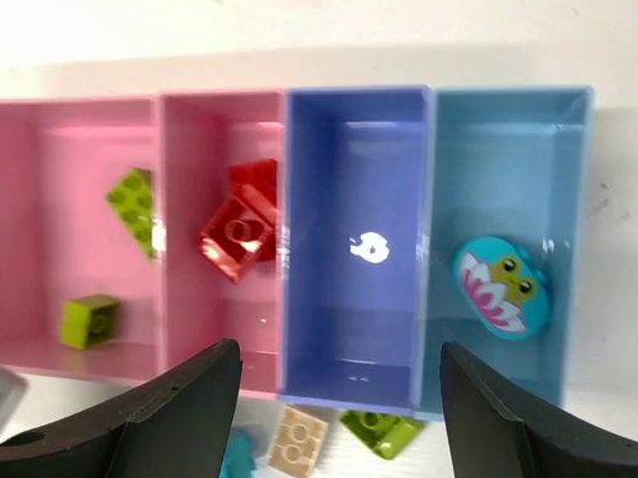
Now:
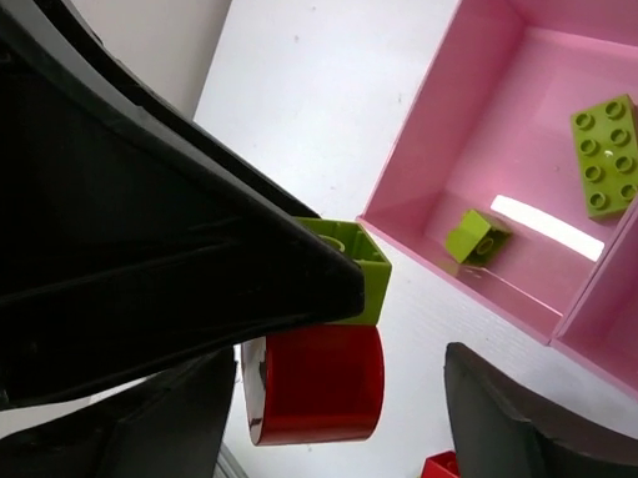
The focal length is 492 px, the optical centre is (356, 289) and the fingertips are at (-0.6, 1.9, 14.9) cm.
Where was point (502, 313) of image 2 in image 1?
[135, 374]
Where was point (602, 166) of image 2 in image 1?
[144, 227]
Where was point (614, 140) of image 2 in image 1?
[142, 205]
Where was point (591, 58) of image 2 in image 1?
[98, 142]
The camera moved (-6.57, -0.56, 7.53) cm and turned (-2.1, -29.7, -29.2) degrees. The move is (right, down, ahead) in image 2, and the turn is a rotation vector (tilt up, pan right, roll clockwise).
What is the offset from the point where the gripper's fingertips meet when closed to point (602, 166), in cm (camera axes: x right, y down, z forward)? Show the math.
In image 1: (144, 227)
Lens distortion: small
Without the rotation = (144, 227) rotated by (2.1, 29.7, 29.2) degrees = (458, 185)
Shift in x = 458 - 602 = -144 px
Pixels from centre = 458 - 356 = 102 px
Depth = (focal length * move right - pixels from centre * move ahead) / shift = (492 * (-6.57) - 102 * 7.53) / (-144) = (-3232.44 - 768.06) / (-144) = -4000.5 / (-144) = 27.8 cm
Right of the camera = (x - centre x) * depth / focal length = (602 - 356) * 27.8 / 492 = 13.9 cm
Down from the camera = (y - centre y) * depth / focal length = (166 - 289) * 27.8 / 492 = -7.0 cm
Offset = (right, down, depth) - fingertips = (13.9, -7.0, 27.8) - (-0.6, 1.9, 14.9) = (14.5, -8.9, 12.9) cm
Between the fingers? no
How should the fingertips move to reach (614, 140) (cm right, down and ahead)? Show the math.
In image 1: (142, 205)
Lens distortion: small
Without the rotation = (142, 205) rotated by (2.1, 29.7, 29.2) degrees = (467, 165)
Shift in x = 467 - 614 = -147 px
Pixels from centre = 467 - 356 = 111 px
Depth = (focal length * move right - pixels from centre * move ahead) / shift = (492 * (-6.57) - 111 * 7.53) / (-147) = (-3232.44 - 835.83) / (-147) = -4068.27 / (-147) = 27.7 cm
Right of the camera ≈ 14.7 cm
Down from the camera ≈ -8.5 cm
Offset = (right, down, depth) - fingertips = (14.7, -8.5, 27.7) - (-0.6, 1.9, 14.9) = (15.3, -10.4, 12.8) cm
Between the fingers? no
